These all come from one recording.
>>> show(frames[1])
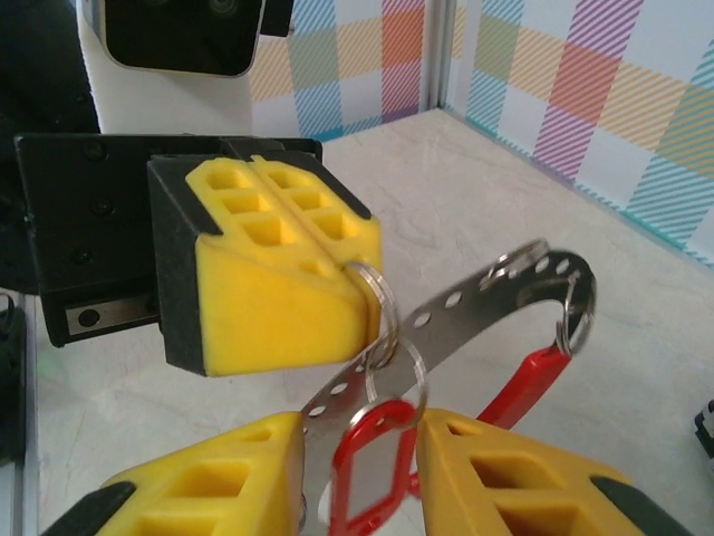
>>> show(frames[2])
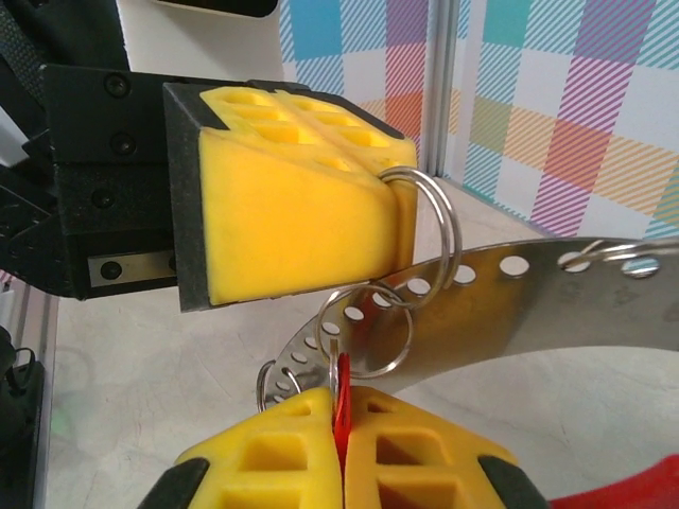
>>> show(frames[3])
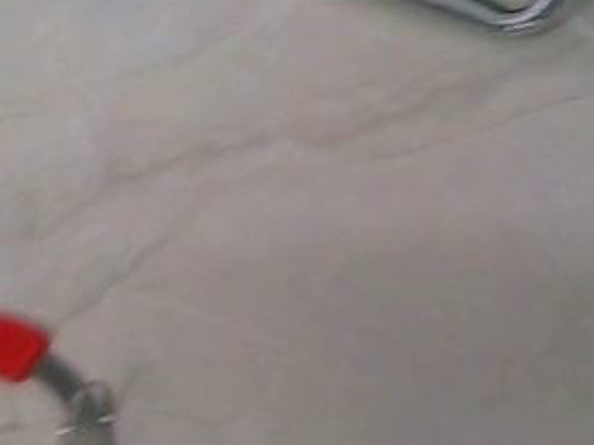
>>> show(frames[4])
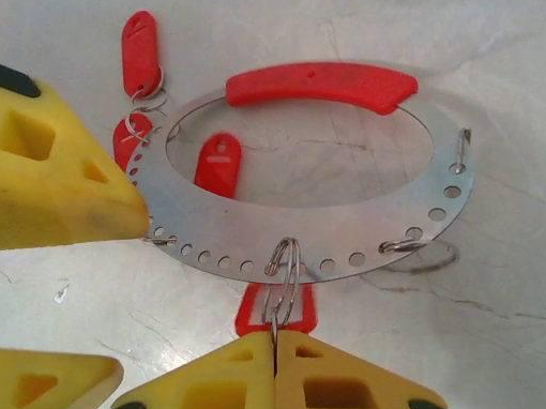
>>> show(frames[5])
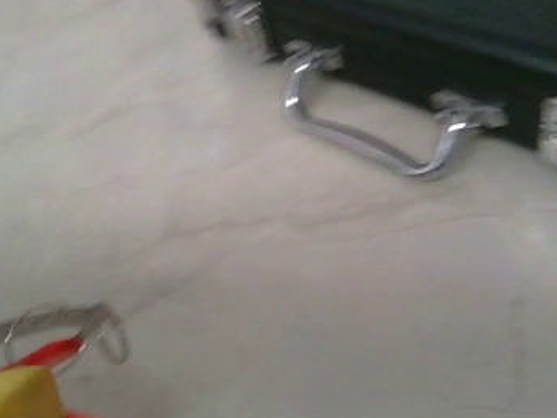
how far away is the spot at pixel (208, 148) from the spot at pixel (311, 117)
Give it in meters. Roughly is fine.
approximately 0.06 meters
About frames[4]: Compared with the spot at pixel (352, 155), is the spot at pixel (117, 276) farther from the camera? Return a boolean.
true
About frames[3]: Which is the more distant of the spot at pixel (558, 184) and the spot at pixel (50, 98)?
the spot at pixel (50, 98)
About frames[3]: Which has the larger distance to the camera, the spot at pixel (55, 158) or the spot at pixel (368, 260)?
the spot at pixel (55, 158)
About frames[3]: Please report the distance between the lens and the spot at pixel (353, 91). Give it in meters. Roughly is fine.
approximately 0.26 meters
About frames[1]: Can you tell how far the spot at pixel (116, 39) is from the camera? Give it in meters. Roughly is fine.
approximately 0.11 meters
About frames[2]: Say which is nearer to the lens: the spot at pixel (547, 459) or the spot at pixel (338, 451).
the spot at pixel (338, 451)
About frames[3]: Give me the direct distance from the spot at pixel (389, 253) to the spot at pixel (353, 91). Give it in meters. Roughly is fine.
approximately 0.06 meters
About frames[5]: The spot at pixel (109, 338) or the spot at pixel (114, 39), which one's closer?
the spot at pixel (109, 338)
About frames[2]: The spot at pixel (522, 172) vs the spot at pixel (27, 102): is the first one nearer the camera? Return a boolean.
false
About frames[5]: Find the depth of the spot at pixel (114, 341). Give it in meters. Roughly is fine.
approximately 0.30 meters
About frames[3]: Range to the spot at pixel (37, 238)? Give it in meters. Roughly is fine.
approximately 0.27 meters
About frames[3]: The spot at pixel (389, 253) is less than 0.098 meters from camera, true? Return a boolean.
false
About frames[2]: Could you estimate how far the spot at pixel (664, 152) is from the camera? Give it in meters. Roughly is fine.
approximately 0.51 meters
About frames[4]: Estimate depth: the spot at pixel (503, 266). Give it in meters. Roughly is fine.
approximately 0.14 meters
